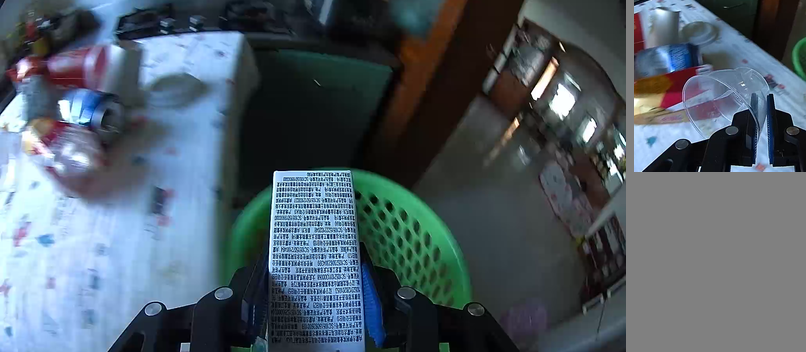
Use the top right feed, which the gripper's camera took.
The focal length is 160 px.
| closer: the spot at x=800, y=5 or the spot at x=655, y=53 | spot at x=655, y=53 |
| distance camera to the spot at x=779, y=154 (millimeters) | 67 |
| the cartoon-print tablecloth at x=801, y=106 z distance from camera (millimeters) | 238 |
| range to the blue-labelled bottle at x=669, y=59 (millimeters) | 237 |
| the white lid at x=701, y=32 z distance from camera (millimeters) | 343 |
| the spot at x=662, y=63 depth value (millimeters) | 236 |
